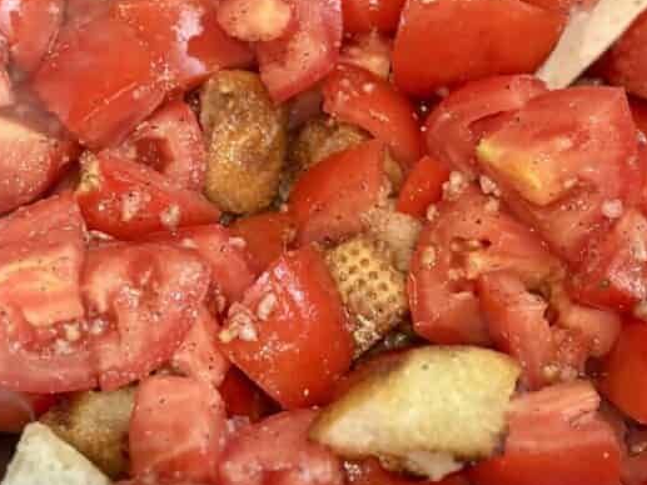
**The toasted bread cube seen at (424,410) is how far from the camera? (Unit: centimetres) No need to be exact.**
47 cm.

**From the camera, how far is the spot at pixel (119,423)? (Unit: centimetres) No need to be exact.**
49 cm.

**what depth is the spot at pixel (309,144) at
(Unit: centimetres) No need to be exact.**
55 cm.

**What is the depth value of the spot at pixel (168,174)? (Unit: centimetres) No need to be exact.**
53 cm.

